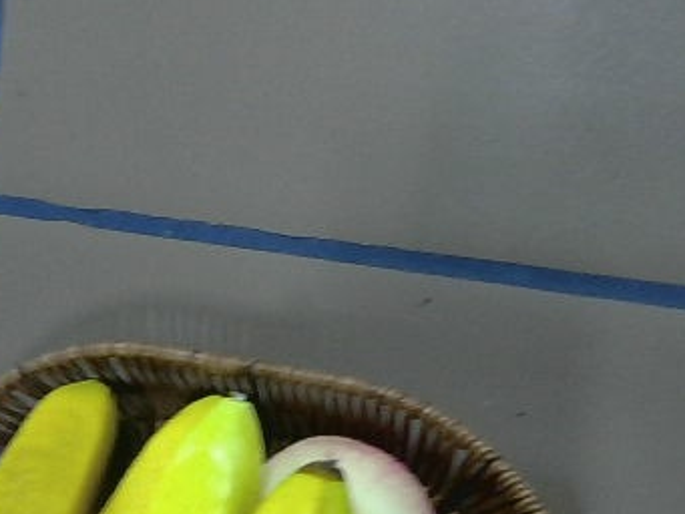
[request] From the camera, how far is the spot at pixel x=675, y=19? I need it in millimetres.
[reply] 402 mm
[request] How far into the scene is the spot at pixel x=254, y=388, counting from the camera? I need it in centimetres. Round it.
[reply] 39 cm
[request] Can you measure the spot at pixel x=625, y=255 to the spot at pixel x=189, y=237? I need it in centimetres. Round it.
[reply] 20 cm
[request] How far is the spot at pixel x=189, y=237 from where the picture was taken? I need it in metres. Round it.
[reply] 0.45 m
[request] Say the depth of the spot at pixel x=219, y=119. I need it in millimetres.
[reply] 454 mm
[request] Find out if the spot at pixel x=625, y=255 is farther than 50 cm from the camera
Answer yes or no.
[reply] No
